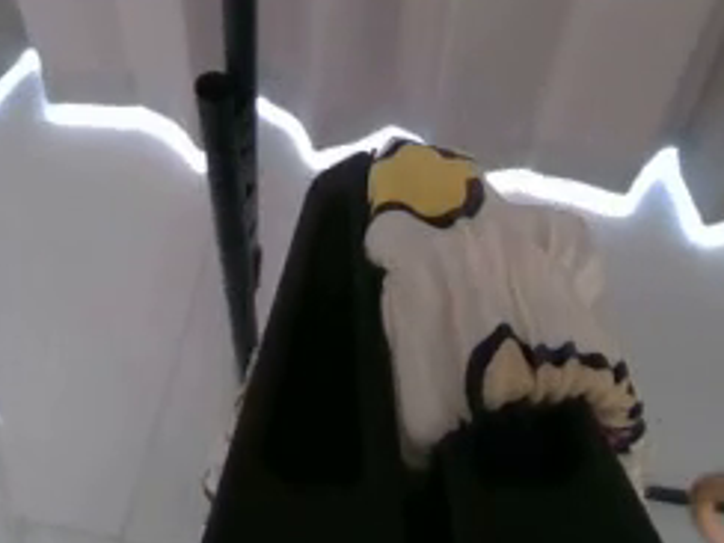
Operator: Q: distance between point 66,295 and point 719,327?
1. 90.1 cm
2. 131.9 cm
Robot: 1
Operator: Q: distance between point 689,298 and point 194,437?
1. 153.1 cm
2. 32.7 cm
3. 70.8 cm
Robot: 3
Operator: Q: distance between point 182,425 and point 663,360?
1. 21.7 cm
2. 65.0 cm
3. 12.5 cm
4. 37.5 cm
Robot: 2
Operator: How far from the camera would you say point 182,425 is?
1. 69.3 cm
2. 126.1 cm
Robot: 2
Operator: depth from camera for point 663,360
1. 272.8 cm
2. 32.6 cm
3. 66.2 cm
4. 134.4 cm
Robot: 4
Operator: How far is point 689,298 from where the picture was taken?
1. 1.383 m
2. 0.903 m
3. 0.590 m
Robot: 1
